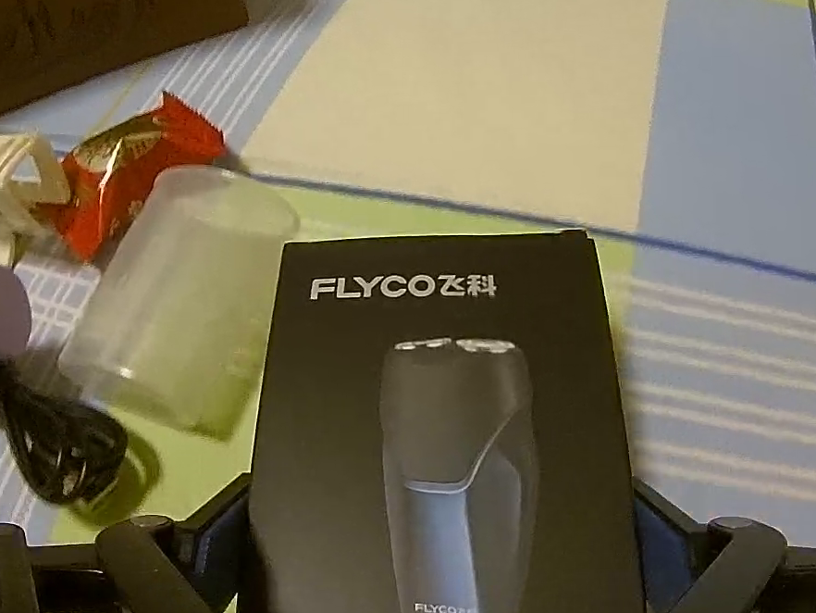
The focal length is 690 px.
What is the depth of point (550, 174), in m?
0.24
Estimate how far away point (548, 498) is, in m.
0.12
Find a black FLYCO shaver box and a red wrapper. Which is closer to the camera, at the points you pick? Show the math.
Black FLYCO shaver box: at (443, 473), depth: about 11.9 cm
Red wrapper: at (115, 168), depth: about 21.9 cm
Compare the depths: 11.9 < 21.9
Closer to the camera: black FLYCO shaver box
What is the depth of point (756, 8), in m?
0.29
